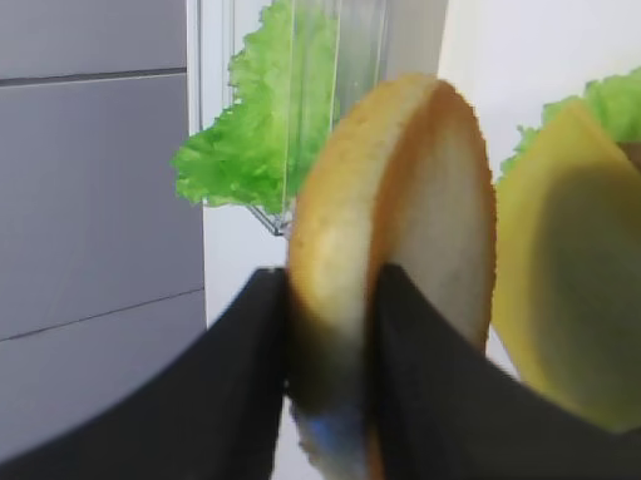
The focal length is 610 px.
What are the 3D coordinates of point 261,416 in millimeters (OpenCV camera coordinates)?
(-8, 25, 90)

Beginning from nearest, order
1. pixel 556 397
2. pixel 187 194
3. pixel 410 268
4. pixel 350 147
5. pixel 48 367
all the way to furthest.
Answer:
pixel 350 147 → pixel 410 268 → pixel 556 397 → pixel 187 194 → pixel 48 367

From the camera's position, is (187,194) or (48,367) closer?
(187,194)

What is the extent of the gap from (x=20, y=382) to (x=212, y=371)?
1.02 meters

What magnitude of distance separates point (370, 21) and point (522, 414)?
0.764ft

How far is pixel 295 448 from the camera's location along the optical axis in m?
0.55

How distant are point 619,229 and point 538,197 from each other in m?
0.03

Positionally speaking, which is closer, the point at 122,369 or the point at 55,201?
the point at 55,201

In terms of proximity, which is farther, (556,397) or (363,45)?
(363,45)

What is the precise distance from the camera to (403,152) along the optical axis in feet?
0.39

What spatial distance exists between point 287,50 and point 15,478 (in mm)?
314

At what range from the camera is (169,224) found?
3.124 ft

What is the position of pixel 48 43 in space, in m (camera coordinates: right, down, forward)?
(-0.332, -0.240, 0.739)

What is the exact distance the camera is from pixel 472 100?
268 mm

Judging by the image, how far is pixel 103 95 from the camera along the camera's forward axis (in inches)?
31.62

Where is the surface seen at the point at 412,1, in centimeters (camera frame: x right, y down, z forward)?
(4.1, -10.5, 26.5)

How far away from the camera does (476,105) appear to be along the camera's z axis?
0.27 meters

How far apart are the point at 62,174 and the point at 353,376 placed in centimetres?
81.1

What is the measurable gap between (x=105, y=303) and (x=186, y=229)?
0.554 feet

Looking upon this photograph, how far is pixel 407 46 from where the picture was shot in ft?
0.90

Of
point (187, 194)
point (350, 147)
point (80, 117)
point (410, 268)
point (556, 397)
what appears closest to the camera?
point (350, 147)

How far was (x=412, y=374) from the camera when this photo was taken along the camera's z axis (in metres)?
0.08

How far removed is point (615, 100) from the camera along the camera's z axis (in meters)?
0.19
